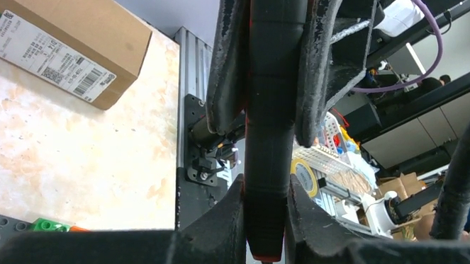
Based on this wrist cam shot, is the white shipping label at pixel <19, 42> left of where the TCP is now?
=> yes
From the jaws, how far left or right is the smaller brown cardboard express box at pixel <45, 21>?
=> The left/right gap between the gripper fingers and the smaller brown cardboard express box at pixel <45, 21> measures 25.6 centimeters left.
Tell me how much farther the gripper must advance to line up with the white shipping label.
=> The approach depth from the fingertips to the white shipping label is about 24.2 centimeters.
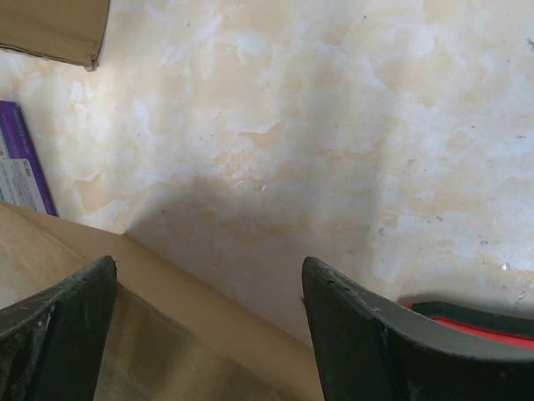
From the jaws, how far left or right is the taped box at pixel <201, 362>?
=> The left/right gap between the gripper fingers and the taped box at pixel <201, 362> measures 0.2 centimeters left.
